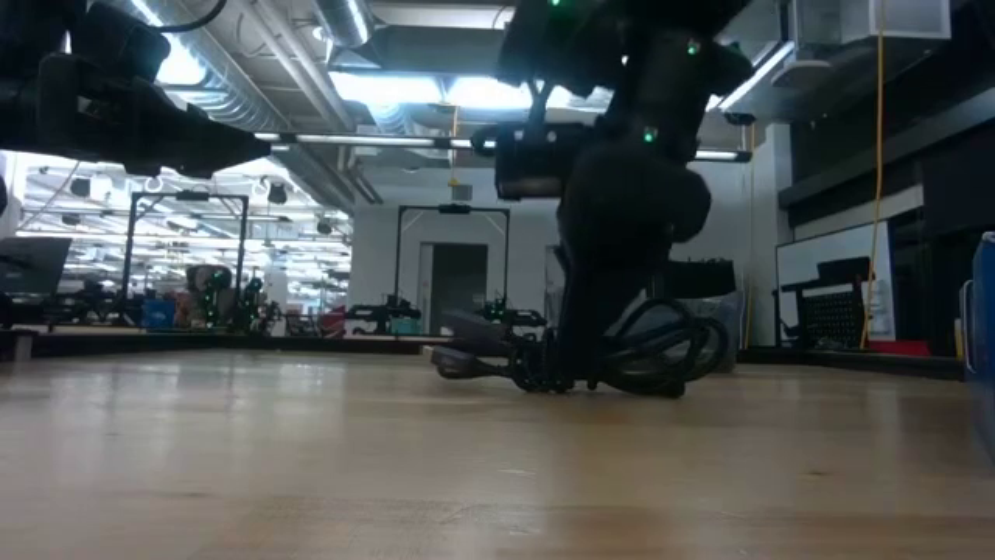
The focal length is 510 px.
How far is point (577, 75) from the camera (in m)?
0.300
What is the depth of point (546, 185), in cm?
31.5
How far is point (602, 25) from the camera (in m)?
0.287
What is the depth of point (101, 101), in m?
0.361
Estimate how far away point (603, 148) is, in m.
0.223
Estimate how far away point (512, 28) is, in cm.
28.9
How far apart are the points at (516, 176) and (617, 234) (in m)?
0.073
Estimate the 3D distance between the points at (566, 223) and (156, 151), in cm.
30.1
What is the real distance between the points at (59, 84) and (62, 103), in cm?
1.1
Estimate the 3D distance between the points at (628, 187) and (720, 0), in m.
0.169
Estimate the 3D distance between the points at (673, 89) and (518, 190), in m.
0.108
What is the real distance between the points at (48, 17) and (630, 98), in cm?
42.9
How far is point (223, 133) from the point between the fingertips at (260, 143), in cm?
3.0
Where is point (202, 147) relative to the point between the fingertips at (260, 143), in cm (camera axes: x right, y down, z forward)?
-2.9, 1.0, -2.9
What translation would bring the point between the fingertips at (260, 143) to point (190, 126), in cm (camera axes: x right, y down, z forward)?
-3.6, -0.4, -3.2
